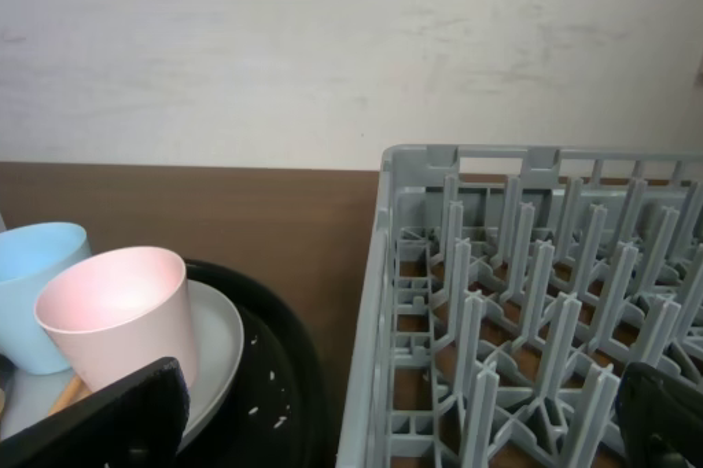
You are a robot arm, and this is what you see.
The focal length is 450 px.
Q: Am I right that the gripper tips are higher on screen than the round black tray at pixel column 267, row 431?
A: yes
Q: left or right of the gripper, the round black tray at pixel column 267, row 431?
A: left
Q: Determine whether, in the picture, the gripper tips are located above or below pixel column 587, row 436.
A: above
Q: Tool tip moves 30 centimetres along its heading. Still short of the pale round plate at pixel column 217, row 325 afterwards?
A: no
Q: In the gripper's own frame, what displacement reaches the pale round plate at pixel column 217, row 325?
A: left by 13.7 centimetres, down by 14.2 centimetres, forward by 20.1 centimetres
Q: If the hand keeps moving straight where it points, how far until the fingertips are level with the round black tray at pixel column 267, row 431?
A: ~11.5 centimetres
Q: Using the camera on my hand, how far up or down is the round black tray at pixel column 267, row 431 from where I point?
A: down by 15.2 centimetres
